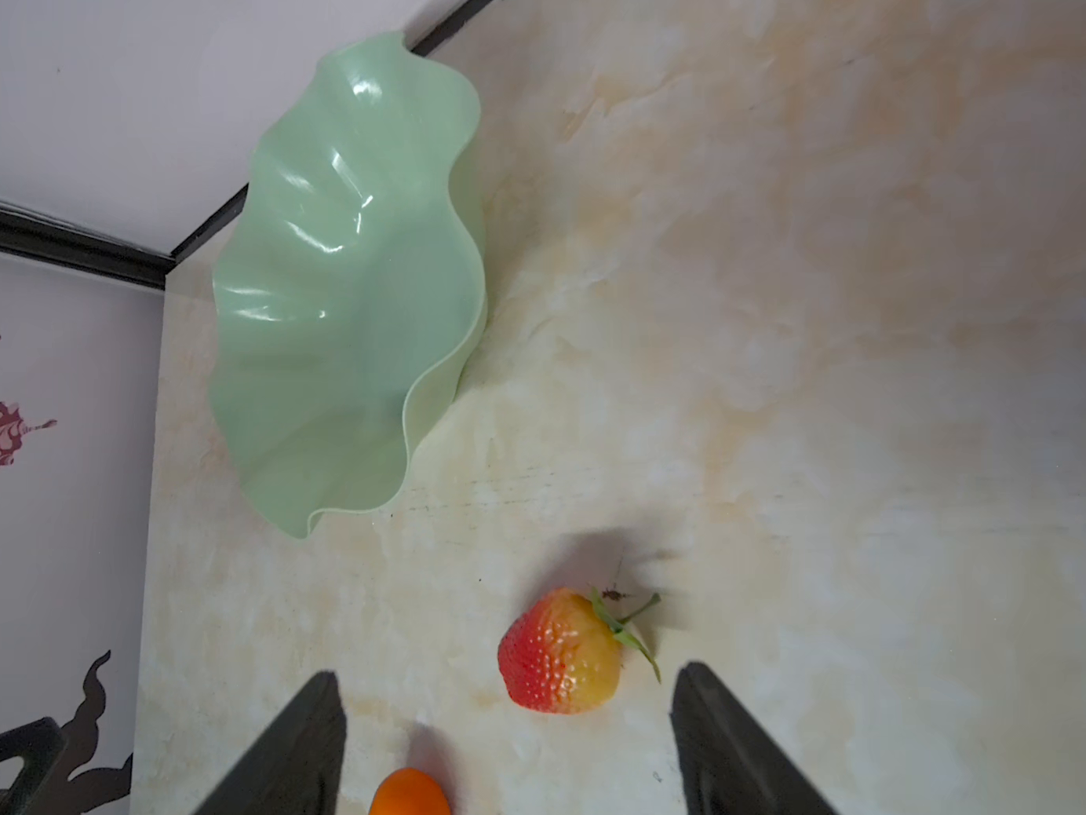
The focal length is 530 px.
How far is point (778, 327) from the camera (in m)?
0.18
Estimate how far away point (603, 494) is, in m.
0.22
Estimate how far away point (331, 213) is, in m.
0.34
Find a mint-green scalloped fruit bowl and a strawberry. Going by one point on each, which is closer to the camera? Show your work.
Mint-green scalloped fruit bowl: pixel (348, 268), depth ≈ 36.0 cm
Strawberry: pixel (563, 644), depth ≈ 18.7 cm
Depths: 18.7 < 36.0
Closer to the camera: strawberry
